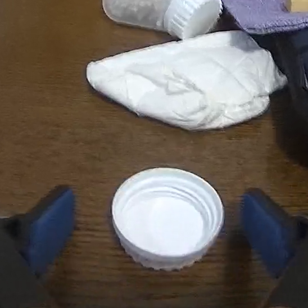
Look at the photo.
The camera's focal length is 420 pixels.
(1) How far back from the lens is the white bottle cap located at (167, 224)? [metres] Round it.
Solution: Around 0.15 m
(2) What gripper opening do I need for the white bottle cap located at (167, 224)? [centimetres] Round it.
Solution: Around 4 cm
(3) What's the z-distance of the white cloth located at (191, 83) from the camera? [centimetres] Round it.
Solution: Around 22 cm
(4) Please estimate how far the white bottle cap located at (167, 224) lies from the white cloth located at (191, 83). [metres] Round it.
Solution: Around 0.09 m
